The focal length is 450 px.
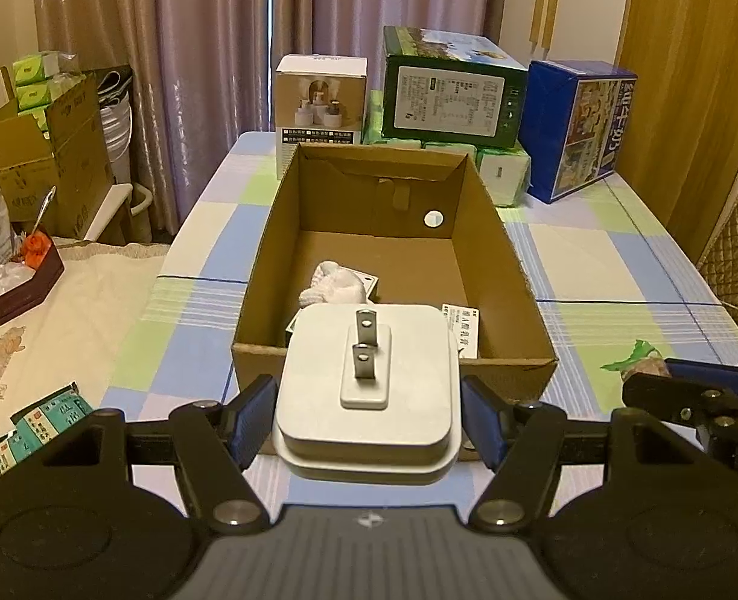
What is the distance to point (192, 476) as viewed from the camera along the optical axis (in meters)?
0.070

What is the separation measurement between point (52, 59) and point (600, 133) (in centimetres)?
149.8

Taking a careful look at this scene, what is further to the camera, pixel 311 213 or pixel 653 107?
pixel 653 107

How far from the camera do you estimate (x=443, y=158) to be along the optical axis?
0.524 metres

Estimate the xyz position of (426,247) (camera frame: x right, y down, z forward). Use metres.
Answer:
(0.076, -0.069, 0.590)

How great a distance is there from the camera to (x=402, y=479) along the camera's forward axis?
128 millimetres

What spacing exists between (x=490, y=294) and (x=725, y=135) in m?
0.972

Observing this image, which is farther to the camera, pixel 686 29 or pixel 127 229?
pixel 127 229

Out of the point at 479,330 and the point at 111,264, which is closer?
the point at 479,330

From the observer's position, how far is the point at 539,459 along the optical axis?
7.6 cm

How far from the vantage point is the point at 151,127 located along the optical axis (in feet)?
4.952

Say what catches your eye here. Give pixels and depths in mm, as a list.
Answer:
- bench [593, 265]: 593 mm
- white plug adapter [365, 386]: 134 mm

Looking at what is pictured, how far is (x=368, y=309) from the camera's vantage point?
14.2cm

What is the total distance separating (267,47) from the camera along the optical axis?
1400 millimetres

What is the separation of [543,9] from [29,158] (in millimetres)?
1418

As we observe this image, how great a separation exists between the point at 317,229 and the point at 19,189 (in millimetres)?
916

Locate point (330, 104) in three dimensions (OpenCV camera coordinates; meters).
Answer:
(-0.057, -0.287, 0.617)

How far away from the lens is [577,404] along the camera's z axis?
41.2 centimetres
